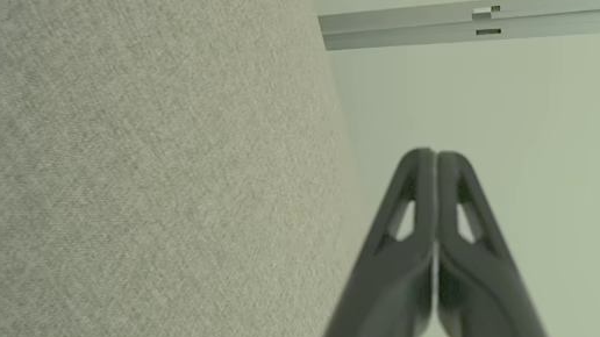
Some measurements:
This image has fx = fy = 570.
Can you estimate how far pixel (x=248, y=222) is from pixel (x=394, y=57), in inches?
21.9 in

Does pixel (x=394, y=57) lie farther from the camera than pixel (x=248, y=222)? Yes or no?
Yes

Is pixel (x=284, y=48) more distant from the camera than 5.3 in? Yes or no?
Yes

which is deeper pixel (x=111, y=246) or pixel (x=264, y=47)
Pixel (x=264, y=47)

depth from camera for pixel (x=458, y=21)
Give it in inches.
28.3 in

What's the length of the vector from pixel (x=264, y=47) to pixel (x=284, y=48), in inches?
1.2 in

